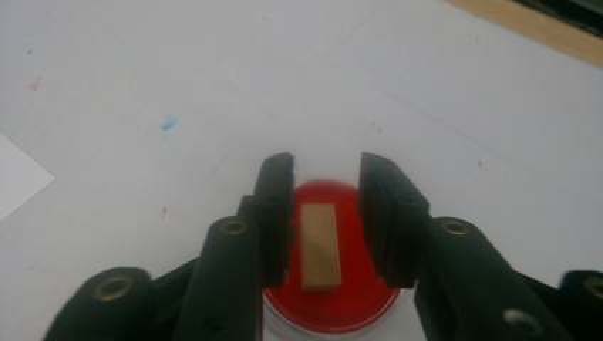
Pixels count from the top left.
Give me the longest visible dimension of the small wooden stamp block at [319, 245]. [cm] 3.6 cm.
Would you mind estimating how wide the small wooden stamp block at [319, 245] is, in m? 0.016 m.
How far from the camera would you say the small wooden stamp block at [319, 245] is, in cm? 12.9 cm.
